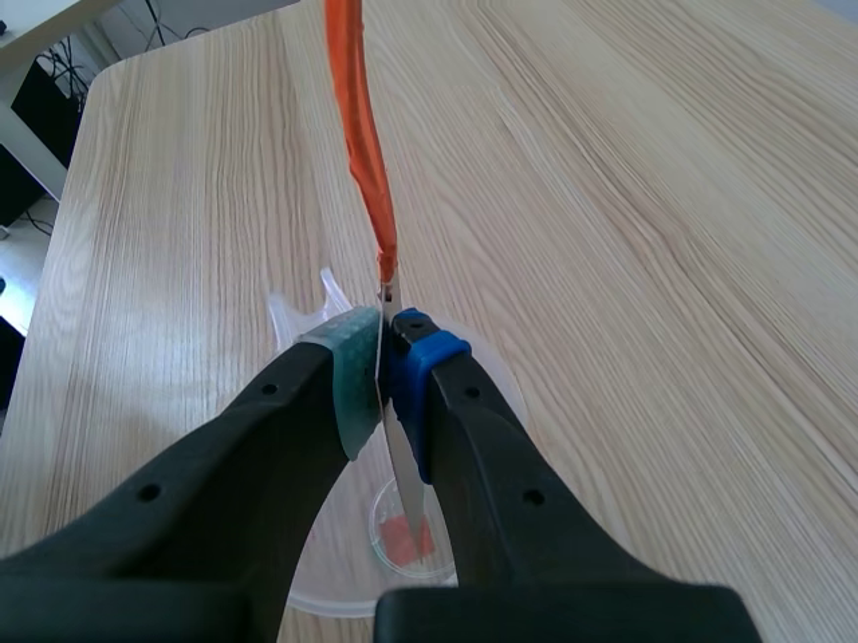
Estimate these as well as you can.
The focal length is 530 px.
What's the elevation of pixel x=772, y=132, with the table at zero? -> 0.000 m.
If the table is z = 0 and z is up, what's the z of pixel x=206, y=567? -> 0.166 m.
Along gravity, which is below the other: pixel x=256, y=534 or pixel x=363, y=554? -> Pixel x=363, y=554.
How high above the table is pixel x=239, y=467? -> 0.164 m.
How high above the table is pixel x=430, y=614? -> 0.179 m.
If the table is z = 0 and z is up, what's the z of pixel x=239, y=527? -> 0.160 m.
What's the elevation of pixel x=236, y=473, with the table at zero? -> 0.164 m.
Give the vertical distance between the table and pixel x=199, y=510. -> 0.170 m.
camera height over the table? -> 0.228 m.
